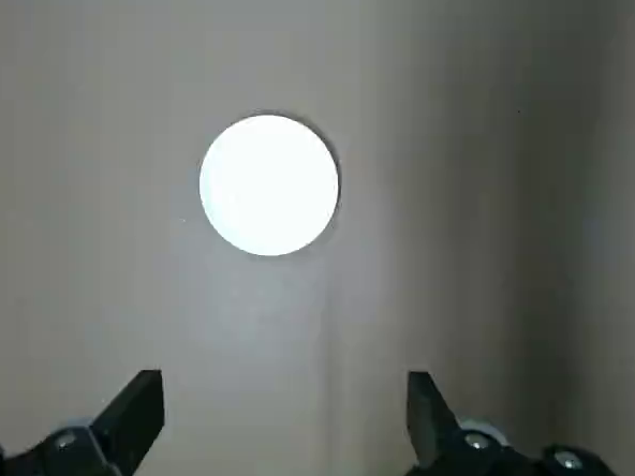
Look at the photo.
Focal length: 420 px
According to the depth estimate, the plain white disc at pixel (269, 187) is 0.565 m from the camera.
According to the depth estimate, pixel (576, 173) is 0.549 m from the camera.
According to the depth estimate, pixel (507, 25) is 0.525 m from the camera.
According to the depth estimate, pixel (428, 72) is 0.538 m from the camera.
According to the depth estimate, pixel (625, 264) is 0.563 m from the camera.
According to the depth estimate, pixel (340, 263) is 0.581 m from the camera.
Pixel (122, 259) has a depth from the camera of 0.594 m.
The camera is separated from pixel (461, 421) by 0.607 m.
